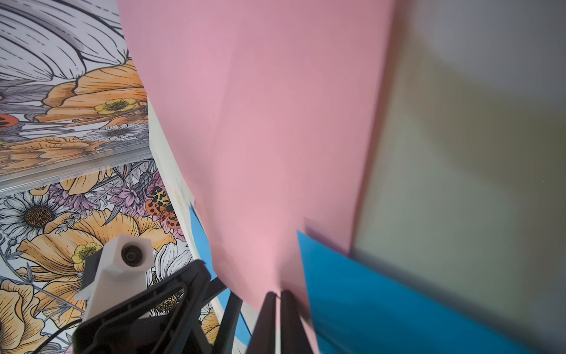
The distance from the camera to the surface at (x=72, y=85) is 220 mm.
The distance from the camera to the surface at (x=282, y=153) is 63 mm.
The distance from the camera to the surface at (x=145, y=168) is 642 mm.
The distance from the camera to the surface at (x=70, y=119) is 300 mm.
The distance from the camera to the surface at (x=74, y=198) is 559 mm.
